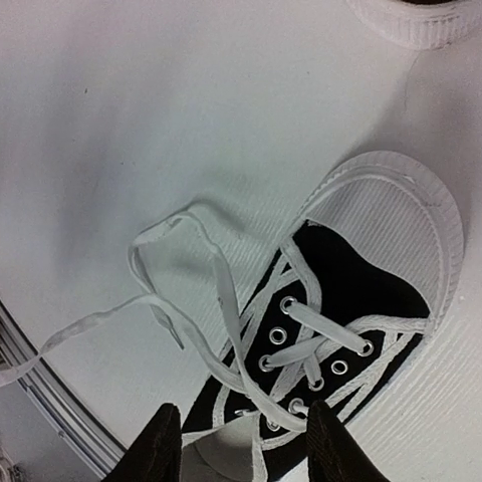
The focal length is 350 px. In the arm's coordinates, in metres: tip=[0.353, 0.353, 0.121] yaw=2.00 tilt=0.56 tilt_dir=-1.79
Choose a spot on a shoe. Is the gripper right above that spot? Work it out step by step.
Shoe: at (414, 24)
Going straight down, the gripper lands at: (314, 334)
Gap right in the picture ≈ 0.046 m
Gap up in the picture ≈ 0.145 m
Picture right, in the arm's axes = (cos(yaw), sin(yaw)) = (cos(2.00), sin(2.00)) = (-0.416, 0.909)
Picture up, in the arm's axes = (-sin(yaw), cos(yaw)) = (-0.909, -0.416)
Move = gap right · picture right + gap up · picture up = 0.046 · (-0.416, 0.909) + 0.145 · (-0.909, -0.416) = (-0.151, -0.019) m
Goal = tip + move = (0.353, 0.353) + (-0.151, -0.019) = (0.202, 0.334) m
Length of the move = √((-0.151)² + (-0.019)²) = 0.152 m
Lined up (within 0.02 m)? 0.152 ≥ 0.02, so no
